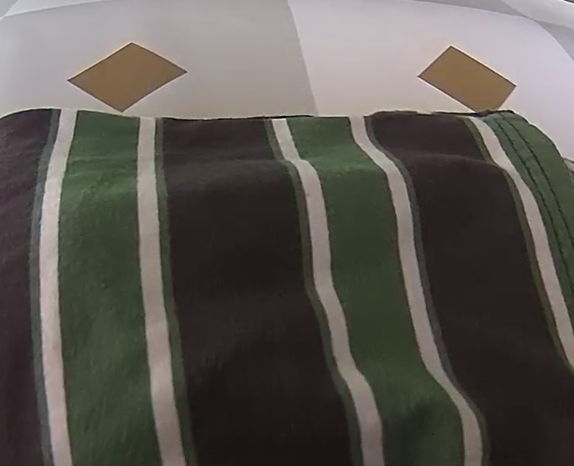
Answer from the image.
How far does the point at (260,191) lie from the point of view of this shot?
0.179 m
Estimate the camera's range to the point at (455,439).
0.136 m
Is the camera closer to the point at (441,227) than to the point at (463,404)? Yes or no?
no
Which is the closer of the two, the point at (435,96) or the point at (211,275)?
the point at (211,275)
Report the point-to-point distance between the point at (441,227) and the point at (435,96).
0.124 m
